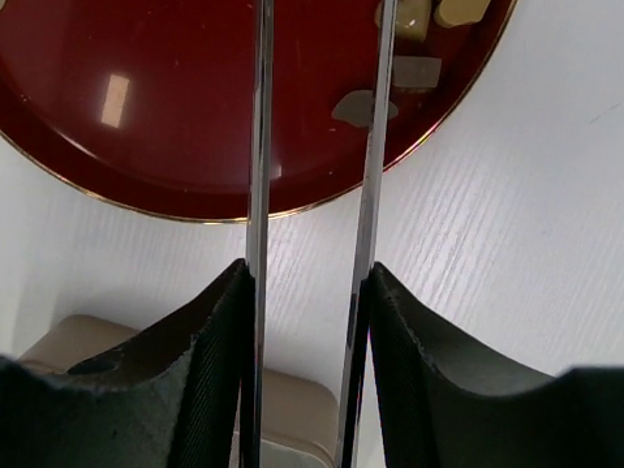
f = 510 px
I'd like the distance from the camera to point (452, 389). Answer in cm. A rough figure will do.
6 centimetres
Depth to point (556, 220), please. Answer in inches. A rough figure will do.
11 inches
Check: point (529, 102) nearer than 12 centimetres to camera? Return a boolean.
false
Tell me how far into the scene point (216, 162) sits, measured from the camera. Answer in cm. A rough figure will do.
27 centimetres
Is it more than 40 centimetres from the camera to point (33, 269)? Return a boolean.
false
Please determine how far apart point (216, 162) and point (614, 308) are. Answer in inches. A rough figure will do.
10 inches
